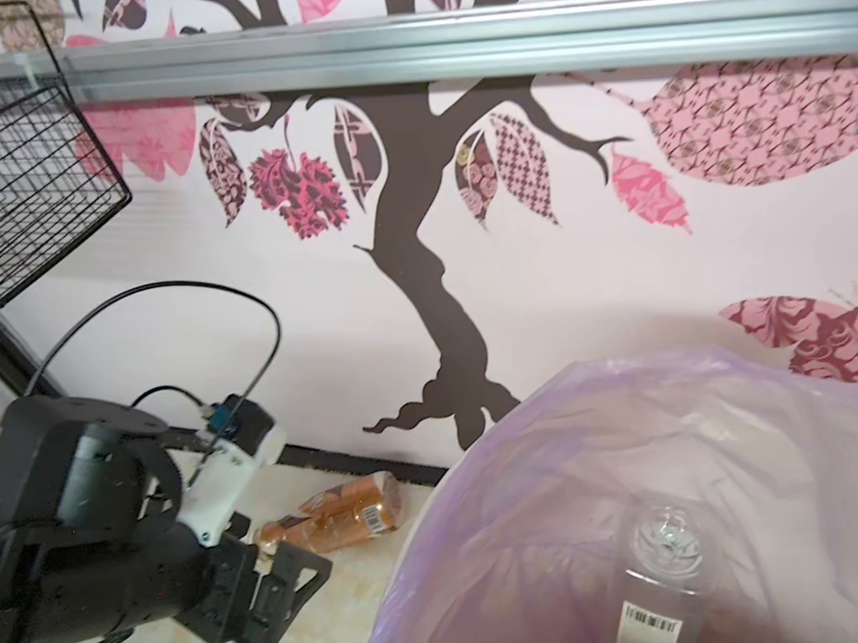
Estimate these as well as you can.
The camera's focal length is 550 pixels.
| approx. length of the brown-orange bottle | 4.8 inches. |
